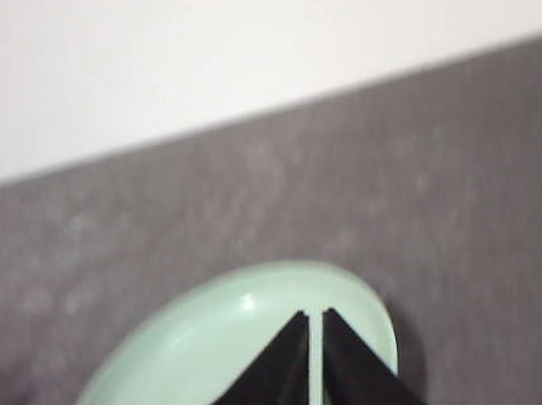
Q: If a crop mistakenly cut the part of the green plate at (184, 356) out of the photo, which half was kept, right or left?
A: right
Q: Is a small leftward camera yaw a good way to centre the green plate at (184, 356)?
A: yes
